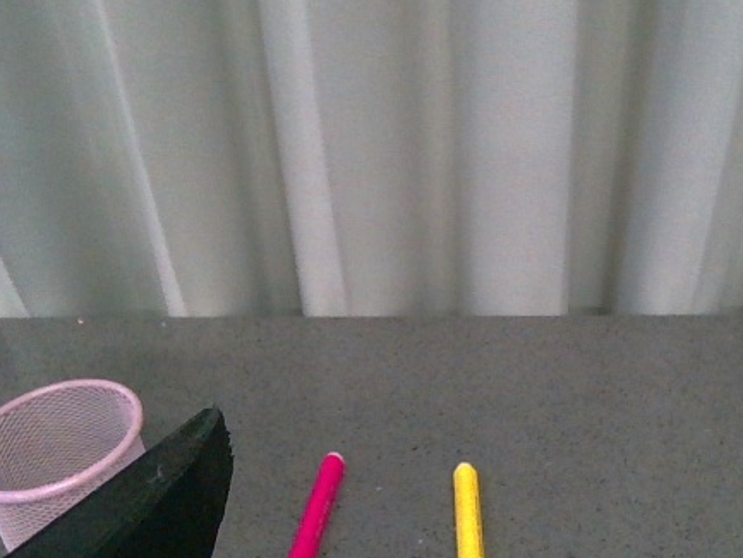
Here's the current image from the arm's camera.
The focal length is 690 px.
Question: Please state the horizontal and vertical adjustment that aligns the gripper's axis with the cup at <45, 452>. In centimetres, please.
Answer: Aligning the claw with the cup at <45, 452> in the end effector's frame takes 23.1 cm to the left and 20.4 cm down.

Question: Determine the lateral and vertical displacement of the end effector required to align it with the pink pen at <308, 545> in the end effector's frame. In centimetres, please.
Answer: It's 8.9 cm to the left and 27.1 cm down in the gripper's frame.

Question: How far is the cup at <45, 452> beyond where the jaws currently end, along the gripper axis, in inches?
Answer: 8.0 in more.

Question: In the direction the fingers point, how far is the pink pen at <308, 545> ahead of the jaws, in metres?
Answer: I'd say 0.196 m.

